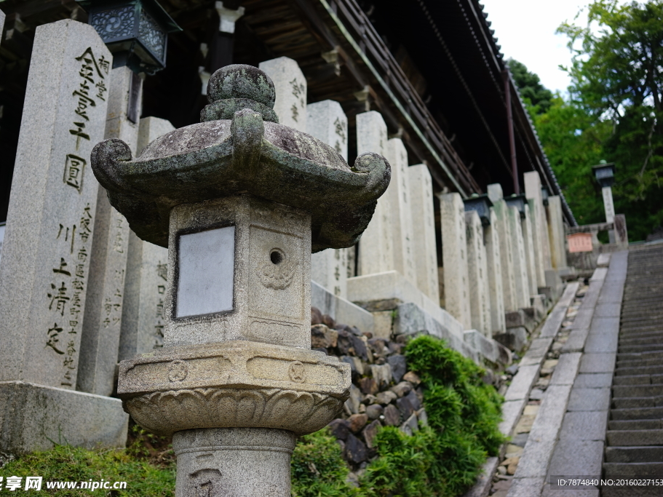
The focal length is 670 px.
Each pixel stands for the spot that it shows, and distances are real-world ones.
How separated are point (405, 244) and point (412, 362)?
10.9 feet

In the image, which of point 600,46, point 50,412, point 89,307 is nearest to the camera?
point 50,412

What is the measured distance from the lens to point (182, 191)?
3694 mm

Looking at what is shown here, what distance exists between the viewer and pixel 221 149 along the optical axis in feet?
11.1

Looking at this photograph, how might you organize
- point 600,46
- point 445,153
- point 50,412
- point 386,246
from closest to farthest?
1. point 50,412
2. point 386,246
3. point 445,153
4. point 600,46

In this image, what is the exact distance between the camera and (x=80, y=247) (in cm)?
551

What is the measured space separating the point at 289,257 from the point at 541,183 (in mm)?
22500

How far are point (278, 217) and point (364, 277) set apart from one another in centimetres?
554

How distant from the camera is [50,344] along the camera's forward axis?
5.09 meters

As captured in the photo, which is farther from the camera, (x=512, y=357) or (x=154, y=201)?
(x=512, y=357)

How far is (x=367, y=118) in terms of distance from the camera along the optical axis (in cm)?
1083

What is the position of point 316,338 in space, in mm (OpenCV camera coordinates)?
(-140, 872, 6434)

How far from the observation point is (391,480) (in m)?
5.78

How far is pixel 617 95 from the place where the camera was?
95.5 ft

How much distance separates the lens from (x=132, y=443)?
218 inches

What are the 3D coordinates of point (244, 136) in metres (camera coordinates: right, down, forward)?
(-0.43, -0.56, 3.31)

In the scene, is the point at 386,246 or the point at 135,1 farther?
the point at 386,246

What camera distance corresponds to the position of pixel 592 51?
98.4 ft

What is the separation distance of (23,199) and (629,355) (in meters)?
8.41

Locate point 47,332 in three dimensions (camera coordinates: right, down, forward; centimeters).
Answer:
(-215, 64, 508)

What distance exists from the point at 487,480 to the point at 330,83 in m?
6.79

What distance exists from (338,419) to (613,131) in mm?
26778

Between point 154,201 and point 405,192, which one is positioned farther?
point 405,192
